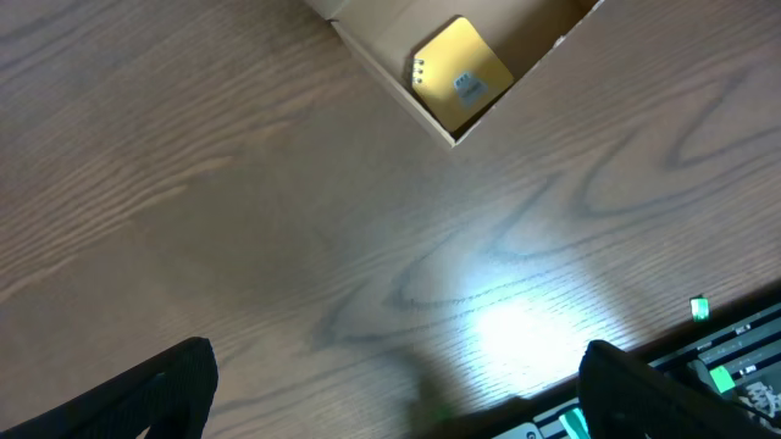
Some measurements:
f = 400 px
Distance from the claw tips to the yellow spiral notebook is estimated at 338 millimeters.
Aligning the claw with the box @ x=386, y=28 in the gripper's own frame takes 7 millimeters left and 71 millimeters up.
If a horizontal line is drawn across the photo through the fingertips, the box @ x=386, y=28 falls above it.
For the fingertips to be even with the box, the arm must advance 362 millimeters.
